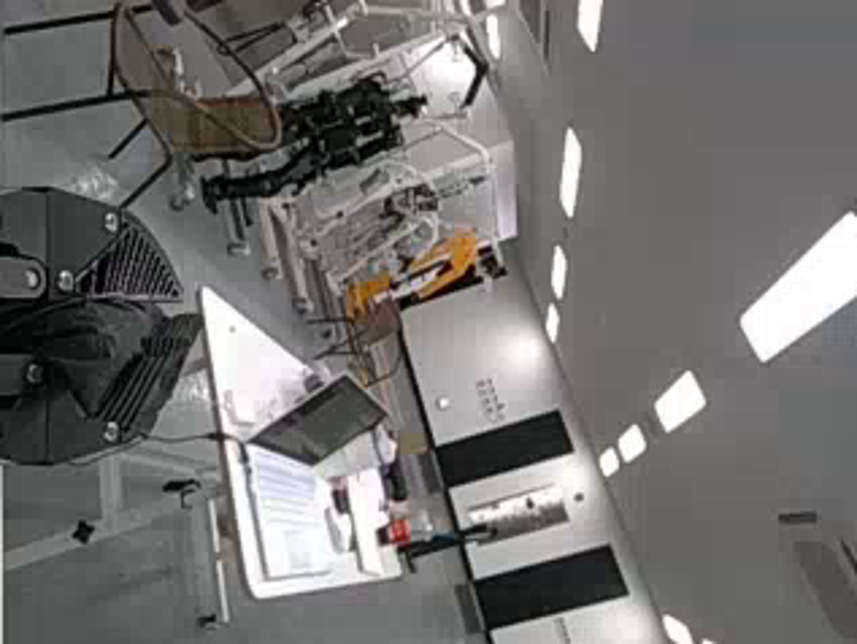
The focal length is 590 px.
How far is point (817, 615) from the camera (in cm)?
373.9
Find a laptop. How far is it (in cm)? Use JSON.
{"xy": [339, 412], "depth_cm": 123.2}
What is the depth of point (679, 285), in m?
4.222
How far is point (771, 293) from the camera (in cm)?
289.7
